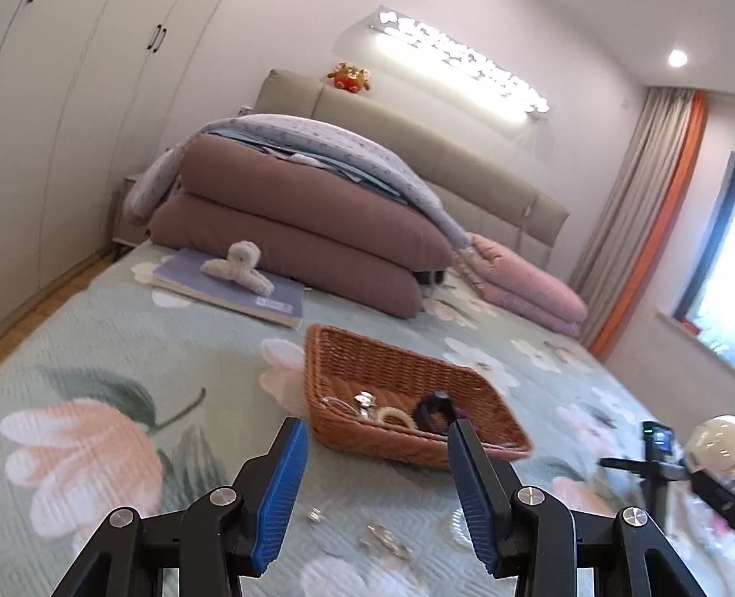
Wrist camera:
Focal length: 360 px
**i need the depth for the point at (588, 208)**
7.1ft.

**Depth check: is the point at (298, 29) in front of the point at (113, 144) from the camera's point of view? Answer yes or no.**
No.

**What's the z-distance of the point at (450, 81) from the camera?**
5.8ft.

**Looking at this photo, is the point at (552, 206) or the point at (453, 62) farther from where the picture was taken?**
The point at (552, 206).

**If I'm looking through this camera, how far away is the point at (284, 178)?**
2.2ft.

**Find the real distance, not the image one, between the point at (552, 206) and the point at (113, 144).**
7.8ft.

